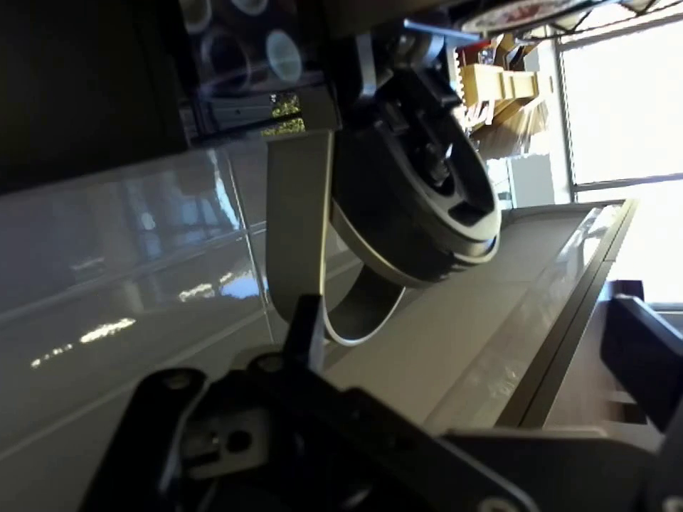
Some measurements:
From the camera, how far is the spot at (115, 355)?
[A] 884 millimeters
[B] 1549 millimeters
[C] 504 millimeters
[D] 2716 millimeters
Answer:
C
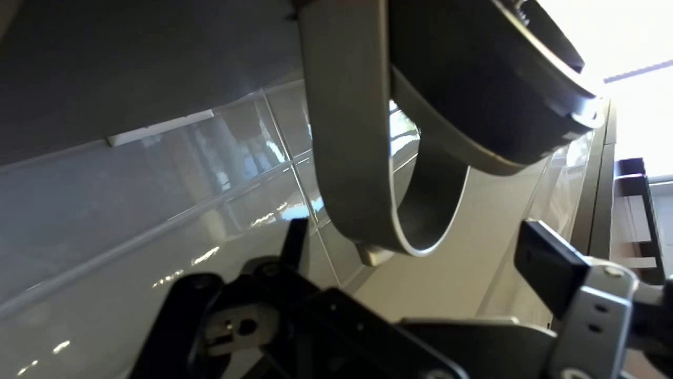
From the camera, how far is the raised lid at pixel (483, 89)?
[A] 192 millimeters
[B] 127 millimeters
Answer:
B
